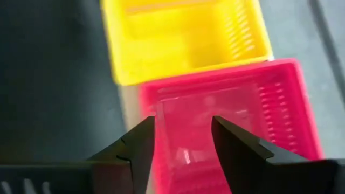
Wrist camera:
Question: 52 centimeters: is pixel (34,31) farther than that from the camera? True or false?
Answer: false

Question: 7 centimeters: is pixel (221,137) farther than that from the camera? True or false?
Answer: true

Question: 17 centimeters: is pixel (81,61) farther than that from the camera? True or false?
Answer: true

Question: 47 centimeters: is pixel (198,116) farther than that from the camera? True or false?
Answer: false

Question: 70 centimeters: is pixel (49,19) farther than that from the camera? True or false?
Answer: false

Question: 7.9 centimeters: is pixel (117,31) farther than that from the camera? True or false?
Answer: true

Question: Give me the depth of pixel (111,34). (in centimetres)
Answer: 17.0

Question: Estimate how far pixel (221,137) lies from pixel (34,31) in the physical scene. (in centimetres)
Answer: 31.7

